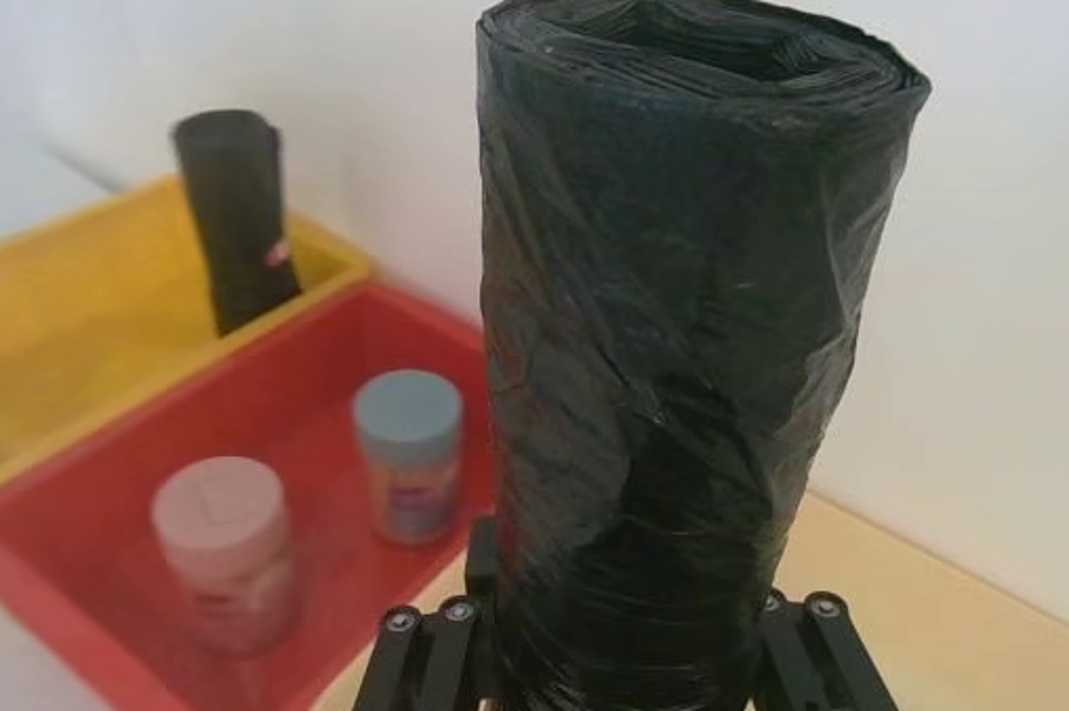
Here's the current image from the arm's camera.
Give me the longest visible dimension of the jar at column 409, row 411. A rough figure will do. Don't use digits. Three inches
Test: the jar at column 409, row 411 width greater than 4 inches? No
